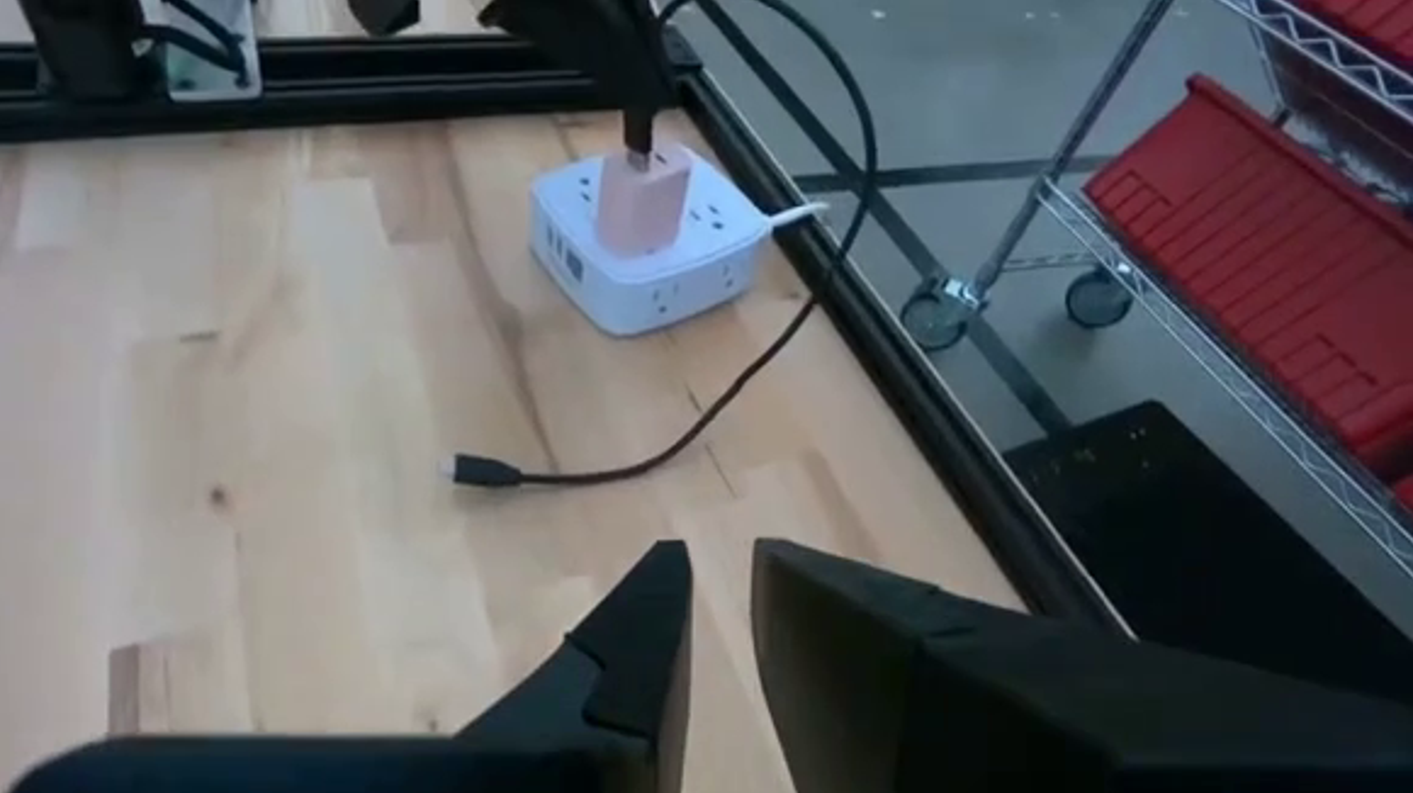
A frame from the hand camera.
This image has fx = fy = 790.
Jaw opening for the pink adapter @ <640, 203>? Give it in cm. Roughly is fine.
4 cm

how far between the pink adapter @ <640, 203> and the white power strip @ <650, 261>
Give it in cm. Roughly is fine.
3 cm

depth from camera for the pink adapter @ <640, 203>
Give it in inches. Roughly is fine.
15 in

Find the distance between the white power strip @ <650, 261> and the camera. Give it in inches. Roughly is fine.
16 in

